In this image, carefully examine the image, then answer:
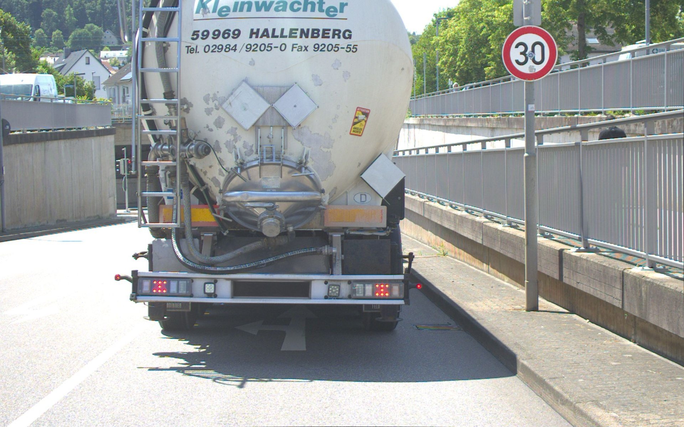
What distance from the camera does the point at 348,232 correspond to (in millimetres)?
10768

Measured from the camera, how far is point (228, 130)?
33.3ft

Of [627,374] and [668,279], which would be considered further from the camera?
[668,279]

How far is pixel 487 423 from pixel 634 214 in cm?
375

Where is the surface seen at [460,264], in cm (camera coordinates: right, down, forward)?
(215, 98, 2160)

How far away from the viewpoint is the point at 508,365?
10.5 metres

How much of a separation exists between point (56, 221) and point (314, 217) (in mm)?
36290

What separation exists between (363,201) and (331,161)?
79 centimetres

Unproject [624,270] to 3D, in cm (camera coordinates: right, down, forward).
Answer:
(250, 54, 1074)

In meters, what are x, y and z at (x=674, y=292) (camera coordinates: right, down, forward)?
(2.49, 0.62, 9.07)

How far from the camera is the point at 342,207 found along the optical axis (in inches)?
427

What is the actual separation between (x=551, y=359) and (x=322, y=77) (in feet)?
9.80

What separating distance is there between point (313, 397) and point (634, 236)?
12.1 feet

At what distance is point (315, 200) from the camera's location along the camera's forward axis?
9.83m

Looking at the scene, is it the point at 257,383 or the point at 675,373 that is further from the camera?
the point at 257,383

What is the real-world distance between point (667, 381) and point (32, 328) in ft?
23.7

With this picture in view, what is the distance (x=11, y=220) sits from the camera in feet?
127

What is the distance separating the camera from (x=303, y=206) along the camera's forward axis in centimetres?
989

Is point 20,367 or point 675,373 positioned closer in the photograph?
point 675,373

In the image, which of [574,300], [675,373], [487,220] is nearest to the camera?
[675,373]

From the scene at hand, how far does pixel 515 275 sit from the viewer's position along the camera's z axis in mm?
17385

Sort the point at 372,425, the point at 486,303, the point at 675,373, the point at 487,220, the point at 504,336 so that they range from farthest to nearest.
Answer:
the point at 487,220 > the point at 486,303 > the point at 504,336 > the point at 675,373 > the point at 372,425

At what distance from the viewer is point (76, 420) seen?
26.4 ft
